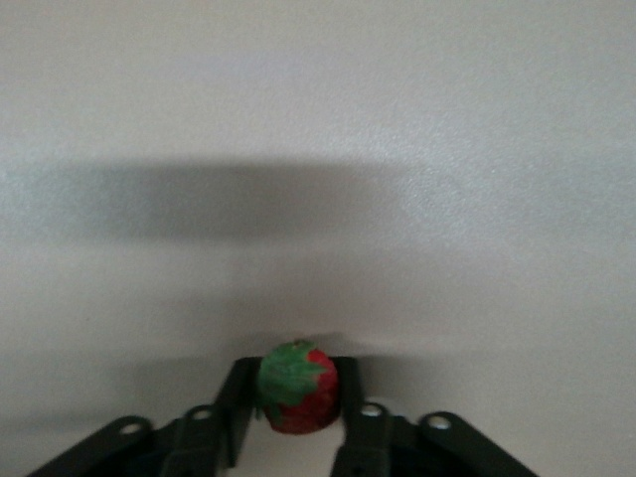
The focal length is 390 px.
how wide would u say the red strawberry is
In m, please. 0.028
